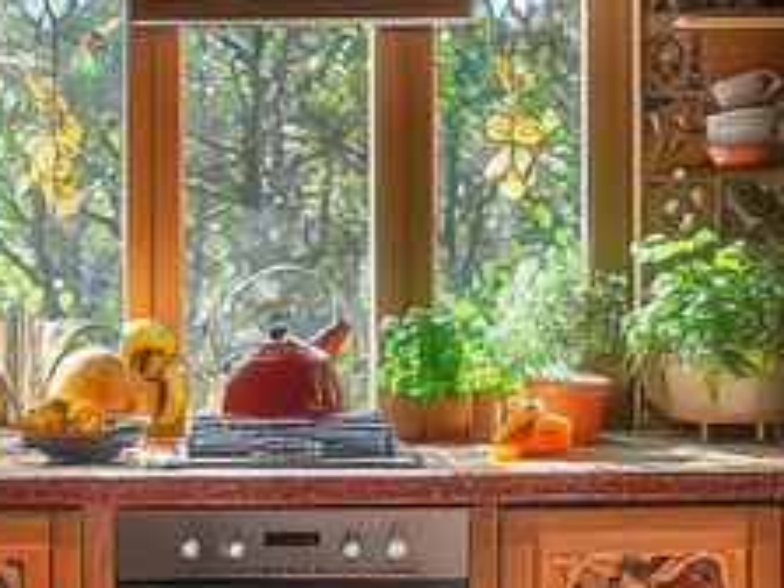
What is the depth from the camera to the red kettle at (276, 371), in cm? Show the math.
Edge pixels: (219, 395), (343, 395)
Actual size across the view ≈ 22.4 cm
Size in pixels = 343 − 219 = 124 px
Focal length ≈ 2490 px
Distance from the camera = focal length × actual size / size in pixels = 2490 × 22.4 / 124 = 449.8 cm
